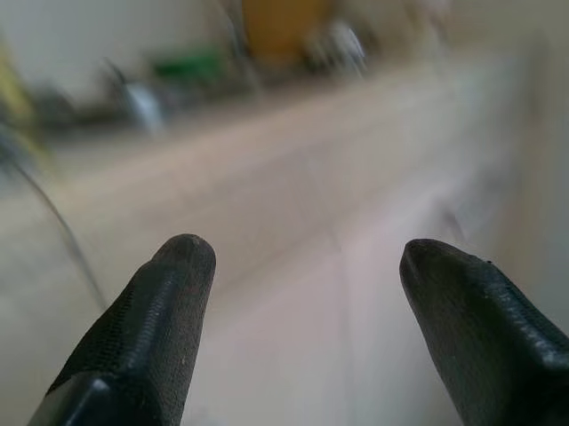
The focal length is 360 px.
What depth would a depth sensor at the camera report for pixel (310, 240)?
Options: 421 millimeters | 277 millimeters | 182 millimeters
277 millimeters
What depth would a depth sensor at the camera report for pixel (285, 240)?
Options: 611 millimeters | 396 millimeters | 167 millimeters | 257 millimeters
257 millimeters
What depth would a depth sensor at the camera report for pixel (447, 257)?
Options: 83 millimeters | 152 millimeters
83 millimeters
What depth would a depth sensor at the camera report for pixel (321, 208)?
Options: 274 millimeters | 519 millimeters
274 millimeters
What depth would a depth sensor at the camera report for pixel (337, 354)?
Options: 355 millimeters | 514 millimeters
355 millimeters
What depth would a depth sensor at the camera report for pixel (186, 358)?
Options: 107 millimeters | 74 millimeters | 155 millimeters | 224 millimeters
74 millimeters
